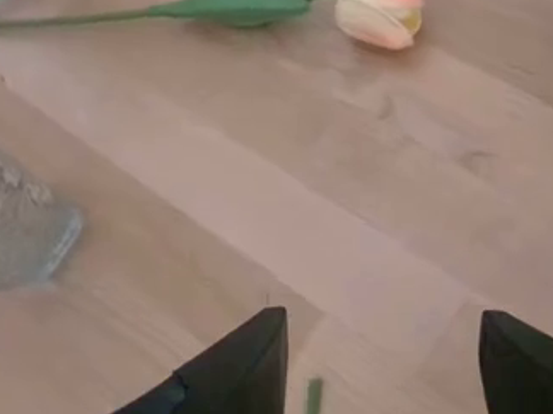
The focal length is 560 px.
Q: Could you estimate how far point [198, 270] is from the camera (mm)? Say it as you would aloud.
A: two hundred eighty-five millimetres
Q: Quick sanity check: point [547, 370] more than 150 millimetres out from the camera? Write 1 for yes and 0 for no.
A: 0
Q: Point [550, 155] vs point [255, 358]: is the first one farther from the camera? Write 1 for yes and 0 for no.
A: 1
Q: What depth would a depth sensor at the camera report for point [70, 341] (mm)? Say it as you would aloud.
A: two hundred ninety-nine millimetres
